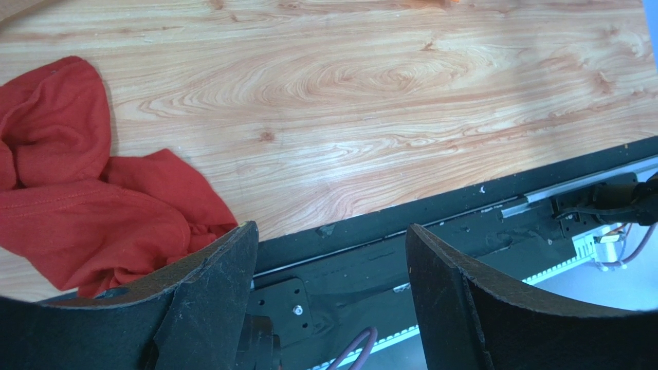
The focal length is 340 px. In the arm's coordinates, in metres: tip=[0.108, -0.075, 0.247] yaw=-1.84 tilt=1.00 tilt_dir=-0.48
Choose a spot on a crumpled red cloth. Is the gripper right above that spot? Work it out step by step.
Crumpled red cloth: pixel (77, 192)
Going straight down, the gripper lands at: (266, 221)
Offset right in the image ≈ -0.166 m
Offset up in the image ≈ 0.024 m
Image right, in the arm's axes = (cos(yaw), sin(yaw)) = (cos(-1.84), sin(-1.84)) = (-0.266, -0.964)
Image up, in the arm's axes = (-sin(yaw), cos(yaw)) = (0.964, -0.266)
Move = offset right · image right + offset up · image up = -0.166 · (-0.266, -0.964) + 0.024 · (0.964, -0.266) = (0.067, 0.154) m
New position = tip + move = (0.108, -0.075) + (0.067, 0.154) = (0.175, 0.079) m
Length of the move = √(0.067² + 0.154²) = 0.168 m
Lined up (within 0.02 m)? 0.168 ≥ 0.02, so no
